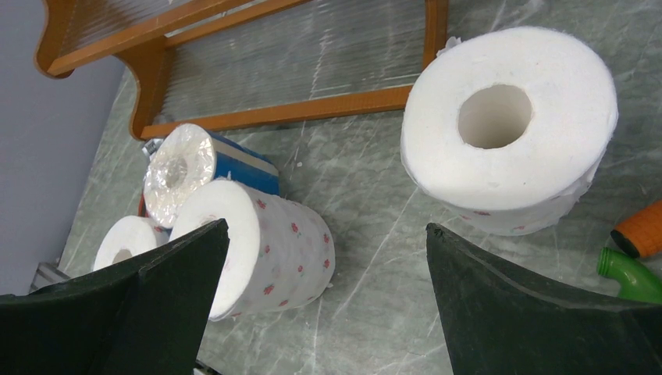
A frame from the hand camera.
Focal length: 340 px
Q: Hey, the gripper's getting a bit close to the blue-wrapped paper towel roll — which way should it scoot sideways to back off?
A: Right.
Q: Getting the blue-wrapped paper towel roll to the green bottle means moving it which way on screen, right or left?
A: Right.
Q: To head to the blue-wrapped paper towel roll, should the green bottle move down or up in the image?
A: Up.
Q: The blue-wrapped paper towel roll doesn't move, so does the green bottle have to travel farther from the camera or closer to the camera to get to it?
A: Farther.
